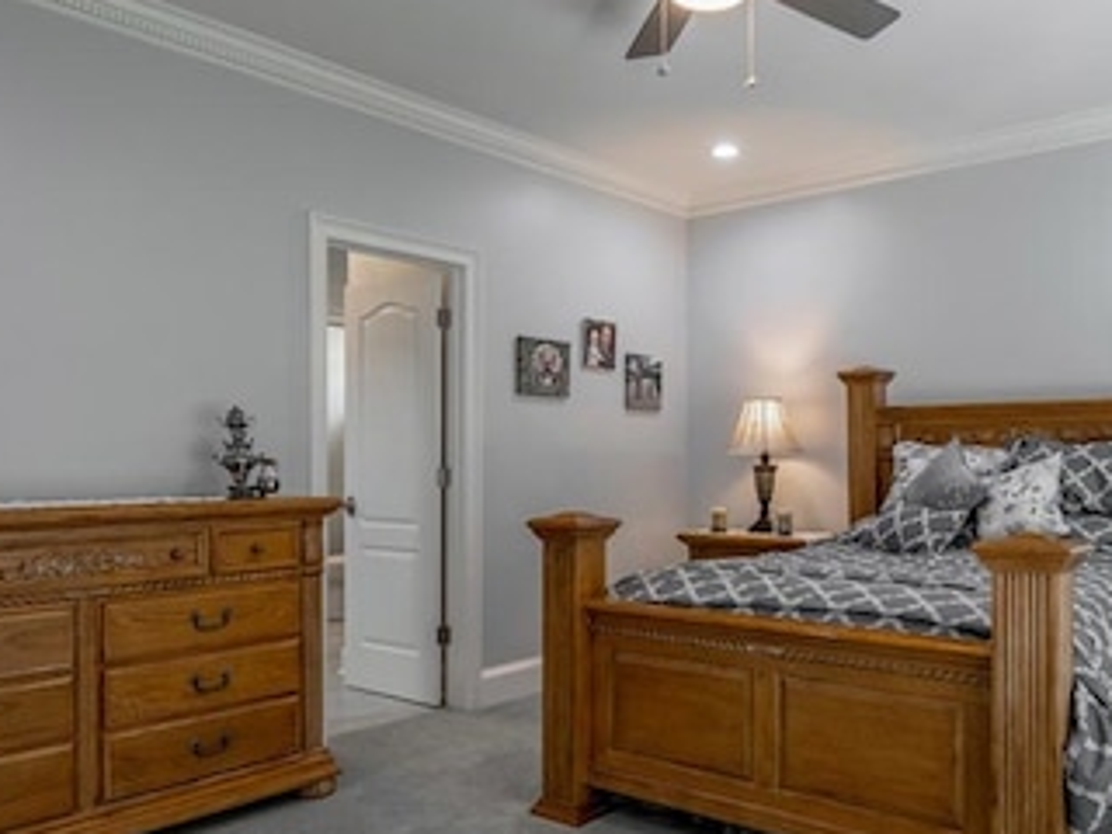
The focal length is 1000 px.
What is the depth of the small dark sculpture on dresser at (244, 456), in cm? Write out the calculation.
Opposite edges: (232, 404), (262, 499)
Physical span ≈ 33.9 cm
Span in the image = √((262 - 232)² + (499 - 404)²) = 100 px
Depth = focal length × physical span / span in the image = 1000 × 33.9 / 100 = 339.0 cm
